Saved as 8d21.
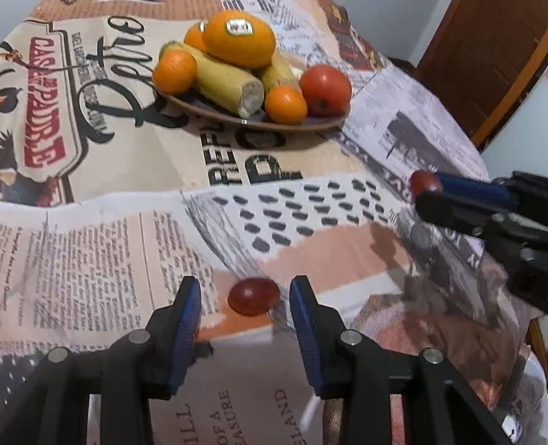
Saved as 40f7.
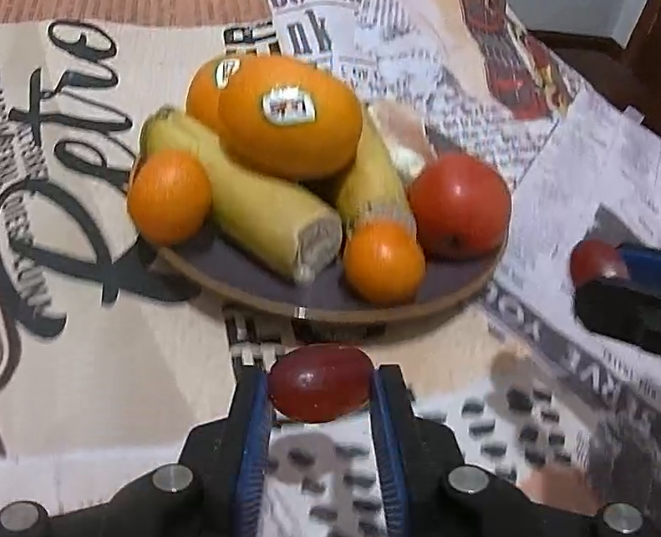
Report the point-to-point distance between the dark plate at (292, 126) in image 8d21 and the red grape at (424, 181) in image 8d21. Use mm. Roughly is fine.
104 millimeters

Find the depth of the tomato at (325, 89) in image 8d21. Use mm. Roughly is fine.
218 millimeters

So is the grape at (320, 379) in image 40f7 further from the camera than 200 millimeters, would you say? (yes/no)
no

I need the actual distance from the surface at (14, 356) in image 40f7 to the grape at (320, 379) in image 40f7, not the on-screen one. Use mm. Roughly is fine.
146 millimeters

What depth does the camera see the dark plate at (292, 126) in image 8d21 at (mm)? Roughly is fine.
199 millimeters

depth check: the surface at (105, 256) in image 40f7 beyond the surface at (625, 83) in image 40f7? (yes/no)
no

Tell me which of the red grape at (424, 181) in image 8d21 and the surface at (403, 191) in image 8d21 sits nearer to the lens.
the red grape at (424, 181) in image 8d21

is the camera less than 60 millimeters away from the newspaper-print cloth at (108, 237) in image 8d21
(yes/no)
no

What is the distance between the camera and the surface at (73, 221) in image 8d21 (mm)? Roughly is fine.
147 millimeters

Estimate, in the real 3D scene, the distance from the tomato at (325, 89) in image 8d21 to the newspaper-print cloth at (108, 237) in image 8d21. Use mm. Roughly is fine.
202 millimeters

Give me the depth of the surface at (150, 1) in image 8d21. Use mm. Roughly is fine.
325 millimeters

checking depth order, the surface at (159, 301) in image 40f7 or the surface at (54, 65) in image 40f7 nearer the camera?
the surface at (159, 301) in image 40f7

